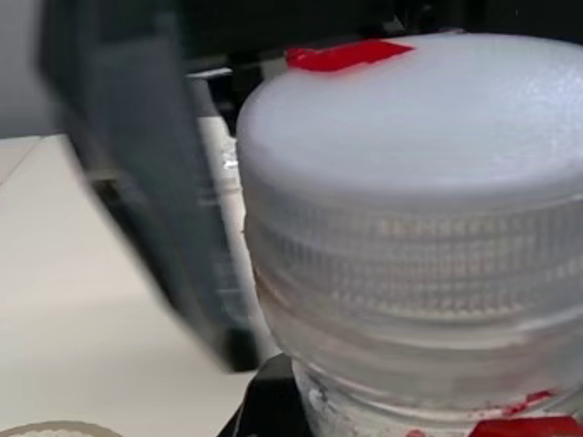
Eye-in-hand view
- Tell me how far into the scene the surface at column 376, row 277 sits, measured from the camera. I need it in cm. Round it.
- The surface at column 376, row 277 appears at a camera distance of 5 cm.
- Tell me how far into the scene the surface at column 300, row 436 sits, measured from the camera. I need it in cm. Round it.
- The surface at column 300, row 436 appears at a camera distance of 6 cm.
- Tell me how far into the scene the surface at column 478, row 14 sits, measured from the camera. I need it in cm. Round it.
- The surface at column 478, row 14 appears at a camera distance of 10 cm.
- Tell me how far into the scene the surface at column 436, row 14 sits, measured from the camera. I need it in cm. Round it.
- The surface at column 436, row 14 appears at a camera distance of 11 cm.
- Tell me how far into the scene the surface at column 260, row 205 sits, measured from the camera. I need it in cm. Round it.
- The surface at column 260, row 205 appears at a camera distance of 6 cm.
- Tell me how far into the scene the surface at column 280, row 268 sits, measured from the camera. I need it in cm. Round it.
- The surface at column 280, row 268 appears at a camera distance of 5 cm.
